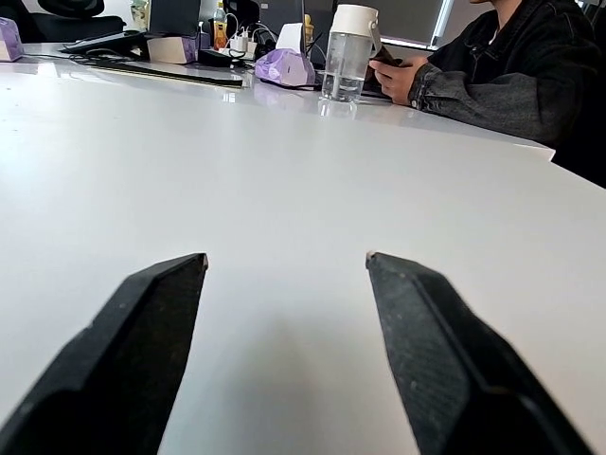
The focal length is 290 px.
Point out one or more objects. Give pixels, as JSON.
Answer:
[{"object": "clear bottle", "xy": [347, 51]}]

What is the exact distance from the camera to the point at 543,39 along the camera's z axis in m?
0.594

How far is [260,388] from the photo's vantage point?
0.101 meters

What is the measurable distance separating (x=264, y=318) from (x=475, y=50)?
919 mm

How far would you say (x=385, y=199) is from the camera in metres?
0.245

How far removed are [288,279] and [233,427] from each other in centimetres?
7.0

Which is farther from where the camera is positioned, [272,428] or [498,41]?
[498,41]

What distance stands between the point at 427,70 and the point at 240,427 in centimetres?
82.0

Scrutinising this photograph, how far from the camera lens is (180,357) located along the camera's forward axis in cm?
8.1

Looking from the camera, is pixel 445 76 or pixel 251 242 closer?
pixel 251 242

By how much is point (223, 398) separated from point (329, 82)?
662mm

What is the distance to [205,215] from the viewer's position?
0.608ft

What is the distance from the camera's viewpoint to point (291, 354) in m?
0.113

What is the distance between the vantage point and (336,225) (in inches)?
7.83

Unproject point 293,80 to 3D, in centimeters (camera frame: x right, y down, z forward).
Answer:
(-1.3, -39.9, 70.2)

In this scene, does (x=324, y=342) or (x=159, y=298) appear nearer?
(x=159, y=298)

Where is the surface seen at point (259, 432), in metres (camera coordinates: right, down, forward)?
(-0.012, 0.059, 0.090)

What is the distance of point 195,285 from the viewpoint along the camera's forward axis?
3.63 inches
